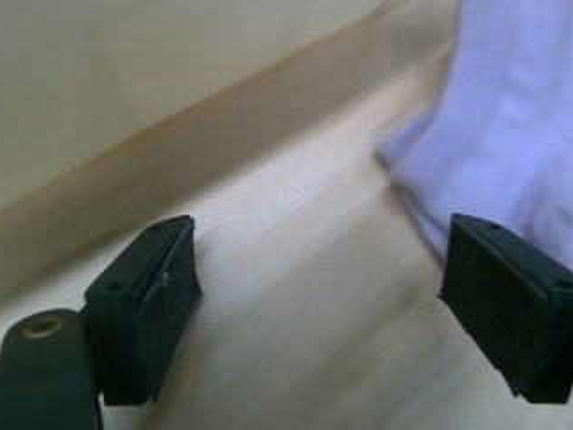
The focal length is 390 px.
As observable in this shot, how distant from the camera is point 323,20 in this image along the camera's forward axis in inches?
4.82

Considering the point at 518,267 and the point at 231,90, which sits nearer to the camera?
the point at 518,267

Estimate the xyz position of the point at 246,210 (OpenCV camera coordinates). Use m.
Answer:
(-0.012, -0.001, 0.114)

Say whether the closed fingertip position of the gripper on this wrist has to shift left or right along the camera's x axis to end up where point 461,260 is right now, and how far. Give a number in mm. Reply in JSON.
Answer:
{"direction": "right", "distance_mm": 31}

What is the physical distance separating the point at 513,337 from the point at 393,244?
0.155 ft

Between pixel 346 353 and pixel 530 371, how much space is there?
0.152ft

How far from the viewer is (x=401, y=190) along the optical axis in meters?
0.123

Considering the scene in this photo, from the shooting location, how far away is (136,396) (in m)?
0.064

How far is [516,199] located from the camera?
127 mm

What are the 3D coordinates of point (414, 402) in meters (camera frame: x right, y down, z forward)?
(0.034, 0.050, 0.103)

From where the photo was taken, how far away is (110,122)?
0.103 m

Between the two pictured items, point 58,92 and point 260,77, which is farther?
point 260,77

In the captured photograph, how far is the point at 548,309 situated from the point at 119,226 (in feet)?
0.330

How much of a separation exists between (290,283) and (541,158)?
0.098 meters

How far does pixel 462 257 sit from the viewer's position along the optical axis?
87 mm

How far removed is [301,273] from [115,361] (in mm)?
57

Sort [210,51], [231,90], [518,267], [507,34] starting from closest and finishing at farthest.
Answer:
[518,267] → [210,51] → [231,90] → [507,34]

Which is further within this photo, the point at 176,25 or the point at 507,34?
the point at 507,34

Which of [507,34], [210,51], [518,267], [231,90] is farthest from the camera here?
[507,34]

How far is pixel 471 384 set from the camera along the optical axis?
0.349 feet

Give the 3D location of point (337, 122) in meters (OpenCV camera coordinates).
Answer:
(0.017, -0.030, 0.127)

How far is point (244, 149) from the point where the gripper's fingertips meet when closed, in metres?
0.036

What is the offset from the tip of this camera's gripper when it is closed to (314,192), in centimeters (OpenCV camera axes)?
(0.0, -1.4, 0.5)

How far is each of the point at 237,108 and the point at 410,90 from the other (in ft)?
0.200

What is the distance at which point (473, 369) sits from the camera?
10.8 centimetres

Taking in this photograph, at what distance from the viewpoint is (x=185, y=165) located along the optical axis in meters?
0.116

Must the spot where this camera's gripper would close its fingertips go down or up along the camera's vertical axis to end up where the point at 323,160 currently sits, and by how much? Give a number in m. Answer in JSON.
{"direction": "up", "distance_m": 0.025}
